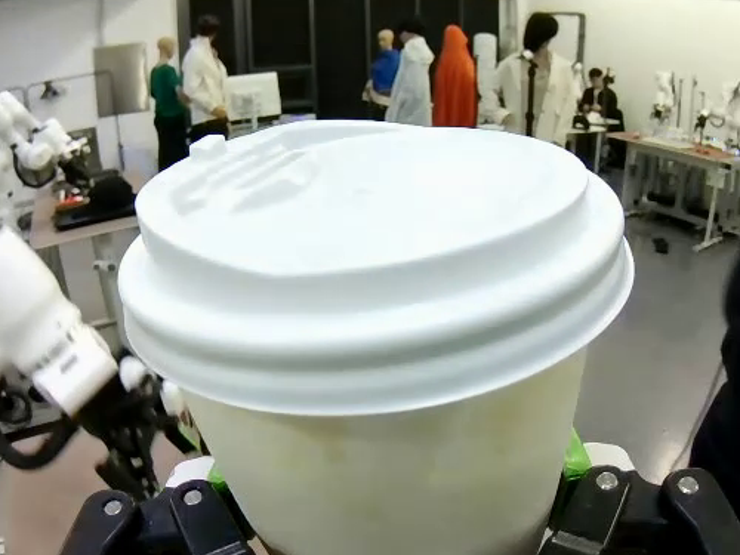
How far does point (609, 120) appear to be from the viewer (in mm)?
5632

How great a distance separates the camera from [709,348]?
2.55 m

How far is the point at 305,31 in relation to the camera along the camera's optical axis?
21.444ft

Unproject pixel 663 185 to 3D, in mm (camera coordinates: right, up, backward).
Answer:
(3012, 930, -4914)

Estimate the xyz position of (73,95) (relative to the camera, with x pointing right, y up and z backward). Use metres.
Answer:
(-3.469, 2.114, -5.391)

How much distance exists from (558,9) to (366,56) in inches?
115.71

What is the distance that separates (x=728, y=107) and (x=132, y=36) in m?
6.33

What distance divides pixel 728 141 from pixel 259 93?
14.721ft

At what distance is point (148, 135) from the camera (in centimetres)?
590.8

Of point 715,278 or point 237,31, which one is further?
point 237,31

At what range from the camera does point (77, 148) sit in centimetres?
195.7

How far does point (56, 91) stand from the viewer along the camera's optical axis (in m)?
5.27

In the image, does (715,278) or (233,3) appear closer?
(715,278)

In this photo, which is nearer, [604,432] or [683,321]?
[604,432]

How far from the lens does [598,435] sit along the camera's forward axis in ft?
6.67

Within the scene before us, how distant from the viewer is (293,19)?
20.989 feet

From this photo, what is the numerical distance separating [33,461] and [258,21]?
22.219 feet
